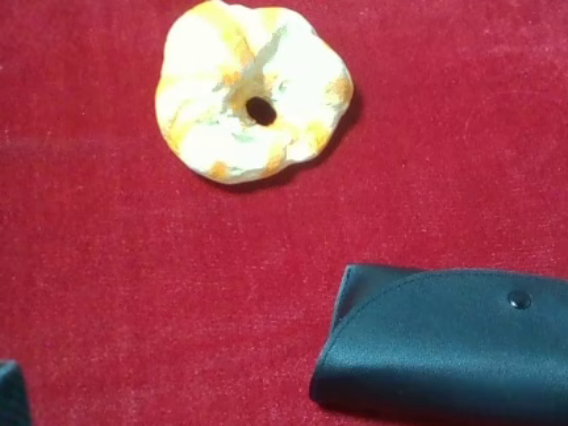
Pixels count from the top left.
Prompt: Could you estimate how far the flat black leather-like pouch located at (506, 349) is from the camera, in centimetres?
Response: roughly 32.8 centimetres

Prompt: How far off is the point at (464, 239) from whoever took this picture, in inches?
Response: roughly 15.6 inches

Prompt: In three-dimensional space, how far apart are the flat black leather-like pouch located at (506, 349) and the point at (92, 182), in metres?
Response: roughly 0.233 metres

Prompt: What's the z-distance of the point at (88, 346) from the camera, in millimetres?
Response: roughly 385 millimetres

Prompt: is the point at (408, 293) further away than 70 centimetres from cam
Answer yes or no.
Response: no

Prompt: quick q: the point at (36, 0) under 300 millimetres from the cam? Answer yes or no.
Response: no

